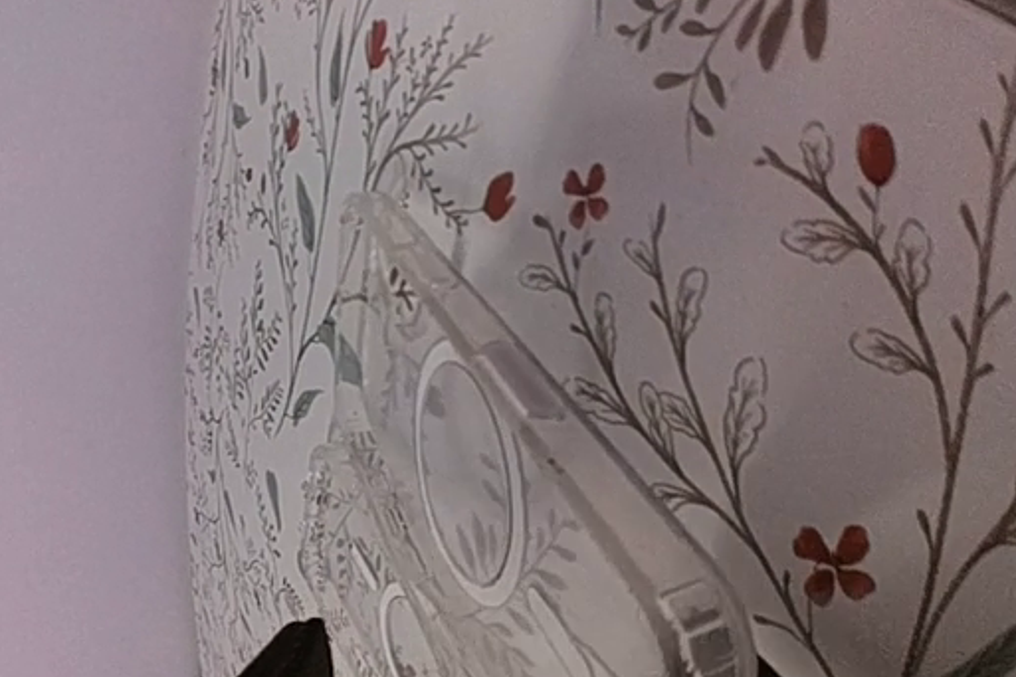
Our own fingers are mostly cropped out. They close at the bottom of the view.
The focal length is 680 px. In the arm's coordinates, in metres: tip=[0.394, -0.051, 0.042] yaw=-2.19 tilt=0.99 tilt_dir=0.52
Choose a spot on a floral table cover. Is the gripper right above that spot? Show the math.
Floral table cover: pixel (781, 200)
Where the gripper would land: (651, 586)
Error right in the picture ≈ 0.023 m
Error up in the picture ≈ 0.066 m
Picture right, in the arm's axes = (cos(yaw), sin(yaw)) = (cos(-2.19), sin(-2.19)) = (-0.580, -0.814)
Picture up, in the arm's axes = (-sin(yaw), cos(yaw)) = (0.814, -0.580)
Move = error right × picture right + error up × picture up = 0.023 × (-0.580, -0.814) + 0.066 × (0.814, -0.580) = (0.040, -0.057) m
Goal = tip + move = (0.394, -0.051) + (0.040, -0.057) = (0.434, -0.108) m
Length of the move = √(0.040² + (-0.057)²) = 0.070 m
Lined up (within 0.02 m)? 0.070 ≥ 0.02, so no
